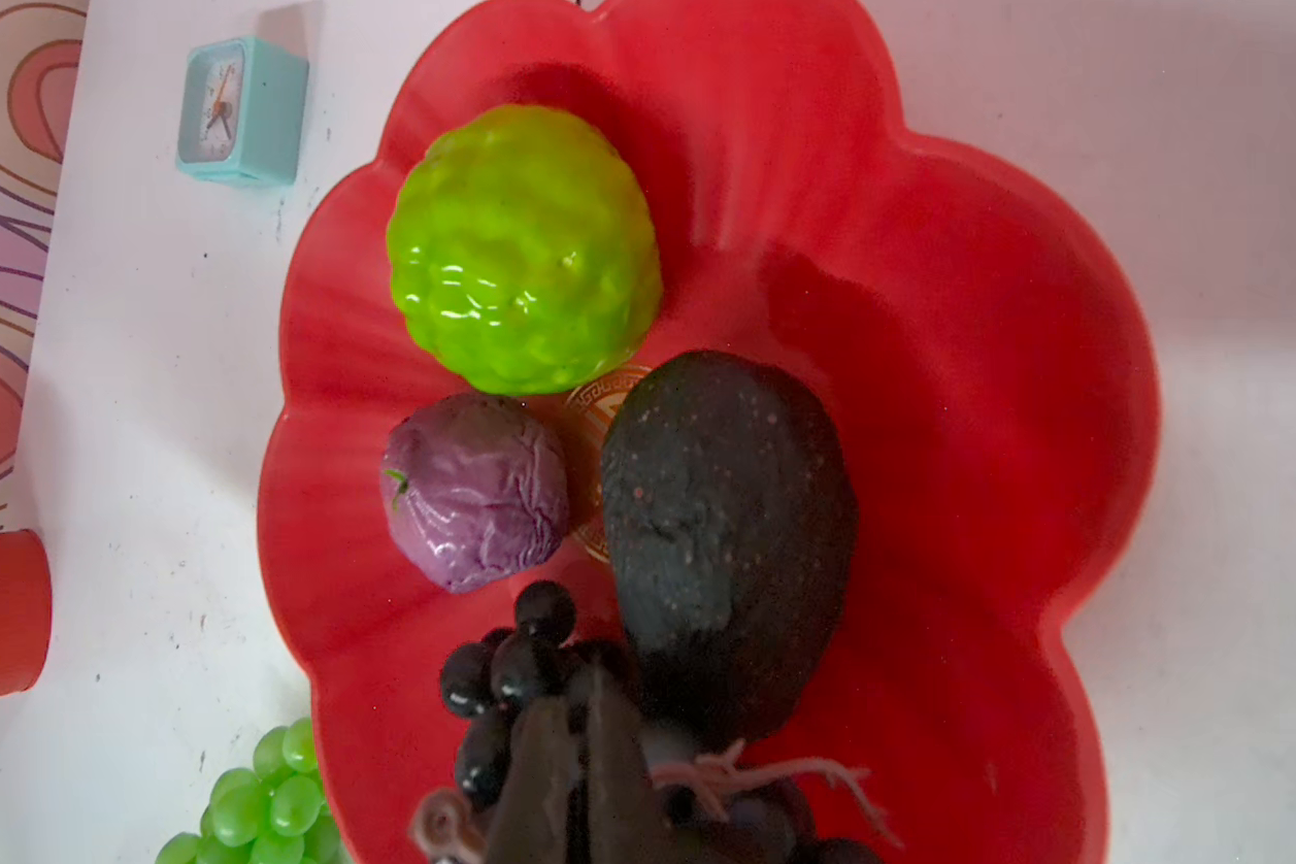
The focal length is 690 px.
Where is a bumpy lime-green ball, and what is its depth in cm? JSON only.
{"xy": [520, 232], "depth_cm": 17.3}
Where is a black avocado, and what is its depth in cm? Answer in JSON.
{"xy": [733, 511], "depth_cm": 13.5}
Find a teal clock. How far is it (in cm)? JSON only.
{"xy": [244, 77], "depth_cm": 33.3}
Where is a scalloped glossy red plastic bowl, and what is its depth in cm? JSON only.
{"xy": [870, 258], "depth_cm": 16.3}
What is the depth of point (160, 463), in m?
0.405
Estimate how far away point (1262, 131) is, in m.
0.147
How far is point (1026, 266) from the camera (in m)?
0.129
